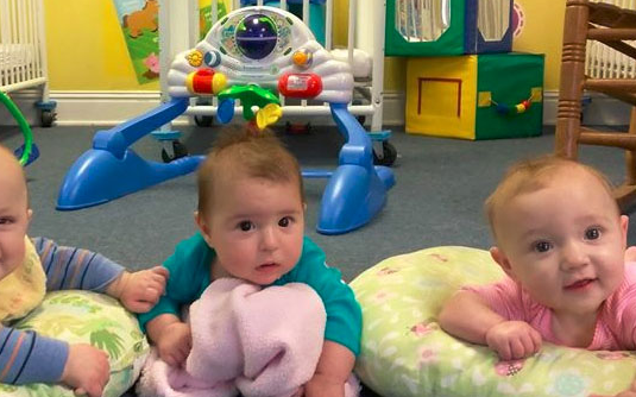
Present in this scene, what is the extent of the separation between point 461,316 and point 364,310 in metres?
0.13

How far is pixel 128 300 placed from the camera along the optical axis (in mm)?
1003

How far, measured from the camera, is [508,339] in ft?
2.74

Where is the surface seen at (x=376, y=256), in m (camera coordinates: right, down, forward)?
(0.10, 0.10, 1.48)

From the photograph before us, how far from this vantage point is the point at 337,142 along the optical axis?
9.72ft

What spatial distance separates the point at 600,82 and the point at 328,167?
988mm

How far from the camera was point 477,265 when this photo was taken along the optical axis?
1.13 metres

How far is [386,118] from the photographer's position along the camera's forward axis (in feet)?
10.9

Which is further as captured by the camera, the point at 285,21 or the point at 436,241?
the point at 285,21

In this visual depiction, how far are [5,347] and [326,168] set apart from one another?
1.67 m

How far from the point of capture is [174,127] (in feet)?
10.3

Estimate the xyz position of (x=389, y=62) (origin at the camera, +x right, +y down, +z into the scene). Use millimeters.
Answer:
(270, -518, 3285)

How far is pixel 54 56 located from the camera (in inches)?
127

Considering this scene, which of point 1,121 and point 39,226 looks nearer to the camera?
point 39,226

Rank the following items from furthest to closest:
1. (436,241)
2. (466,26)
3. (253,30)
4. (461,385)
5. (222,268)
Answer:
(466,26)
(253,30)
(436,241)
(222,268)
(461,385)

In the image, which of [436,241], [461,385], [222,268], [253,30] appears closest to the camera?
[461,385]

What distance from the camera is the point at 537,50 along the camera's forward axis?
128 inches

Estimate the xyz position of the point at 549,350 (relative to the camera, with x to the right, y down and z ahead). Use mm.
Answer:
(226, 148, 850)

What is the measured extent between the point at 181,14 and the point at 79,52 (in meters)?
0.87

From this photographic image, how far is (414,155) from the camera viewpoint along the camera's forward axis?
2.64 meters

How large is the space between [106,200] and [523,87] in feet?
5.33

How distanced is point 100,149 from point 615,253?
1.37 m

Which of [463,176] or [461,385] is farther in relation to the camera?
[463,176]
